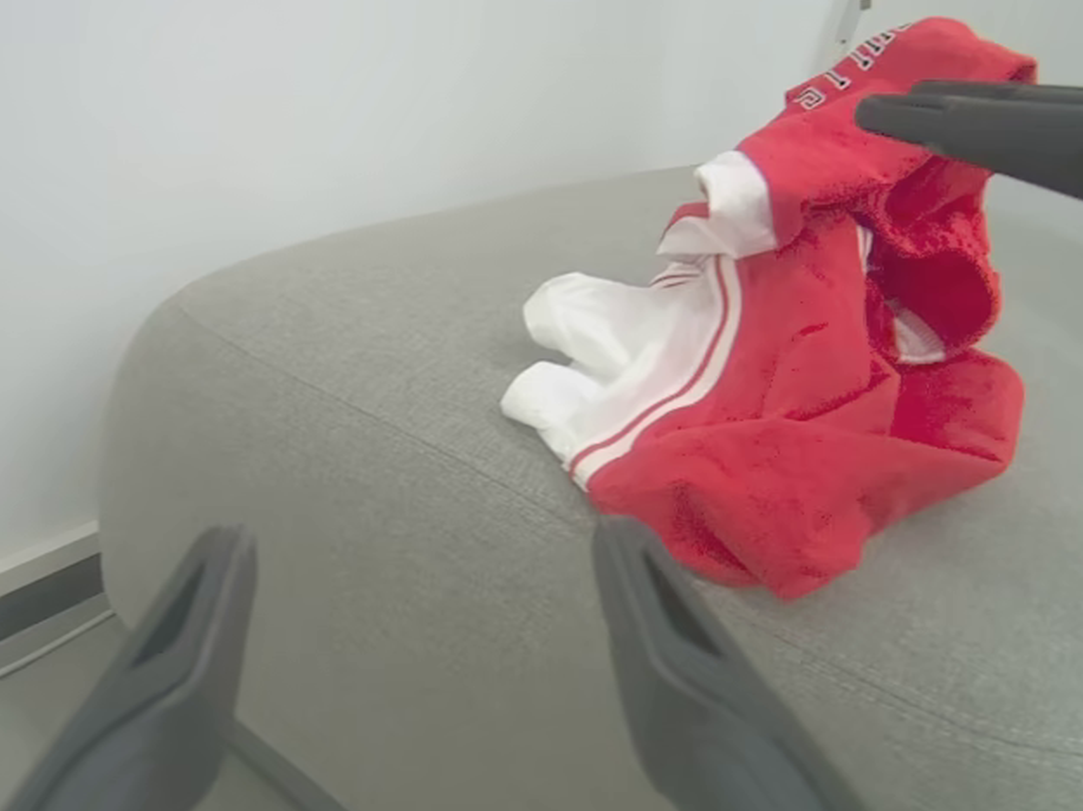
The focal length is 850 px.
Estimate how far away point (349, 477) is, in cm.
40.3
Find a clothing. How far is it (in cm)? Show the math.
Pixel: (803, 409)
Opposite edges: (709, 162), (968, 490)
Size in the image = √((968 − 709)² + (490 − 162)²) = 418 px
Actual size ≈ 17.5 cm
Depth = focal length × actual size / size in the image = 850 × 17.5 / 418 = 35.6 cm
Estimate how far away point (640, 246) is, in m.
0.60
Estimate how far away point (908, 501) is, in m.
0.33
